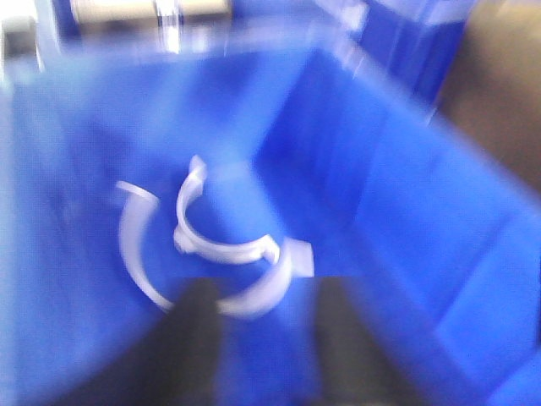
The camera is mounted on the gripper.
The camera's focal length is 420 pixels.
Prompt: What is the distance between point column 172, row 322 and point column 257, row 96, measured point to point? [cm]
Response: 39.7 centimeters

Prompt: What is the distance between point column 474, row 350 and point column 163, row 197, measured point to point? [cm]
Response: 33.1 centimeters

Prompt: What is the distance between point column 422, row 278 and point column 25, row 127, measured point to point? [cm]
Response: 37.0 centimeters

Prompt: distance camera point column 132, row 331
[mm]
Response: 361 millimeters

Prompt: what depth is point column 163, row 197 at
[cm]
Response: 47.0 centimeters

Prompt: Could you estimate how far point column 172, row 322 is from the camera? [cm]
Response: 8.6 centimeters

